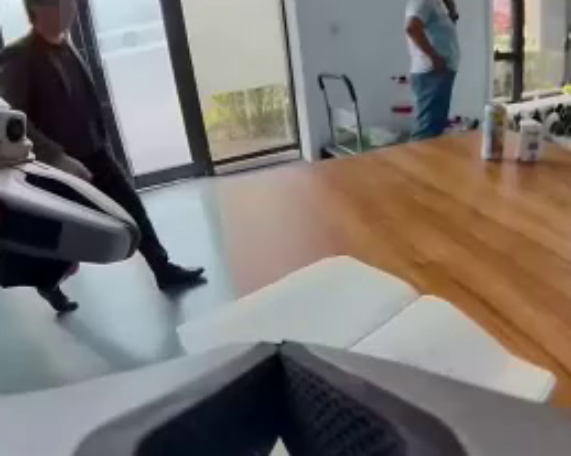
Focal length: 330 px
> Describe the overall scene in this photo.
A brown wood-look table stands in a bright room with glass doors, and a pale, flat object with a seam lies at its edge. One person in dark clothes is on the left, and another in a light top and blue trousers stands in the background near a hand cart. Parts of grey and white robotic equipment show at the bottom and left.
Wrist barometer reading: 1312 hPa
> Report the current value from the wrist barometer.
The wrist barometer reads 1312 hPa.
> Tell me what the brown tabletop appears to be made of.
It appears to be made of wood, or a material with a wood-grain finish.
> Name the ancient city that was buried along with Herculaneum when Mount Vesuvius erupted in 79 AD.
Pompeii was buried along with Herculaneum in that eruption.
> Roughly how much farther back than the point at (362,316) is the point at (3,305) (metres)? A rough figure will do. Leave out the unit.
1.3
